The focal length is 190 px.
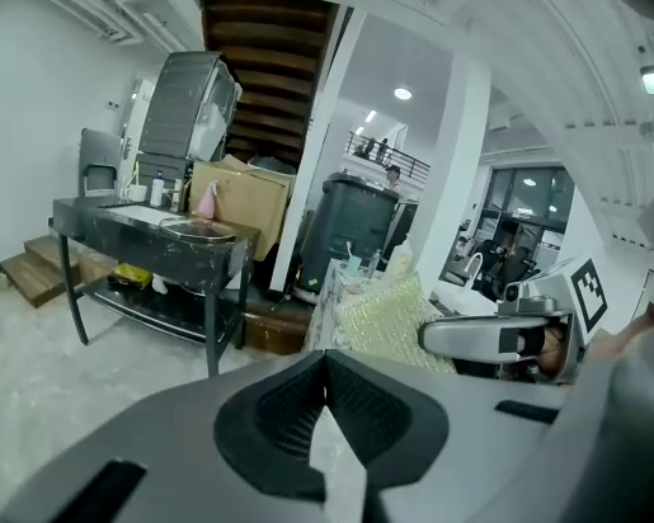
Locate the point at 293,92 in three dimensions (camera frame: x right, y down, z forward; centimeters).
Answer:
(-35.1, -190.3, 170.5)

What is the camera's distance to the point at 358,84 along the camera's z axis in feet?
11.619

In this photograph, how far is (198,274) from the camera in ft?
1.818

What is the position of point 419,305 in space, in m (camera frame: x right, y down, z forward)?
(0.077, 0.036, 0.149)

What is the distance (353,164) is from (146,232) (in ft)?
16.133

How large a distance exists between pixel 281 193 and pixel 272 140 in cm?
206.8

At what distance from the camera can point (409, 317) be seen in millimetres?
150

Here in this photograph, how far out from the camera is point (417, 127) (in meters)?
4.340

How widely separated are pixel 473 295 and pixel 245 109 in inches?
130.52

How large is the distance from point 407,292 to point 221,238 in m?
0.675

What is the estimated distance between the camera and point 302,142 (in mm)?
2455

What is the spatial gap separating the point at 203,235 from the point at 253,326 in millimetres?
779

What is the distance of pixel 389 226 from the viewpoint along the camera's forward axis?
1.436 m

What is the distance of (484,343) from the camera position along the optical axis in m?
0.116

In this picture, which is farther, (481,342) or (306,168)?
(306,168)

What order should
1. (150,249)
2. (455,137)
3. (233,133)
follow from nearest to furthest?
(150,249) < (455,137) < (233,133)

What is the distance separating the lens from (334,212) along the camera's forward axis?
134.9 cm

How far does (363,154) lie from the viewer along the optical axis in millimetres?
4658

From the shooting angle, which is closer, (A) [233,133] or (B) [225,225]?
(B) [225,225]

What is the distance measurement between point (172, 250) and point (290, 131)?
2420 mm

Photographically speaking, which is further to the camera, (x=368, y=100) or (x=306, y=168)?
(x=368, y=100)

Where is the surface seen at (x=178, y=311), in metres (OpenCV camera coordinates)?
(-0.788, 0.272, 0.846)

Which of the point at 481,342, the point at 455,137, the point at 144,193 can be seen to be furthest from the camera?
the point at 455,137
